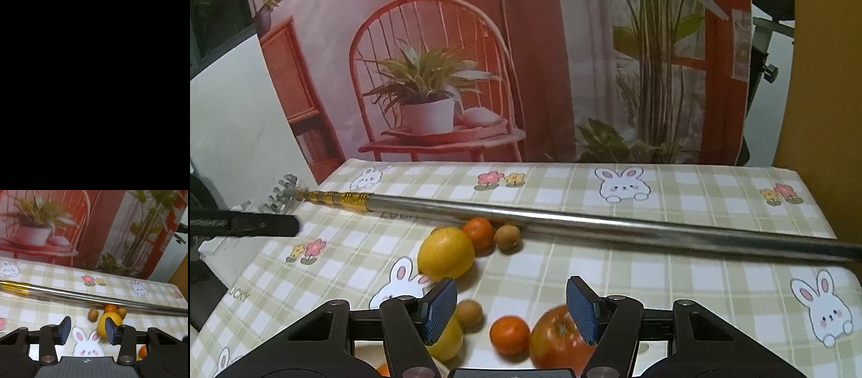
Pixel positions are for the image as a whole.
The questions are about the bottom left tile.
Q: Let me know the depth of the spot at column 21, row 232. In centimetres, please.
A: 48.2 centimetres
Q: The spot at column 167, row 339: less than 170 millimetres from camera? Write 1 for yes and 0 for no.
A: 1
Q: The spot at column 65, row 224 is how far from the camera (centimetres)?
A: 51.7 centimetres
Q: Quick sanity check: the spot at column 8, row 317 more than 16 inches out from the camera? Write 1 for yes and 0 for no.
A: 0
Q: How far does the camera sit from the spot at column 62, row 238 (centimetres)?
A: 55.9 centimetres
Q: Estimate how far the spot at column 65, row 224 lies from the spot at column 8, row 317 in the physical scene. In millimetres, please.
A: 429 millimetres
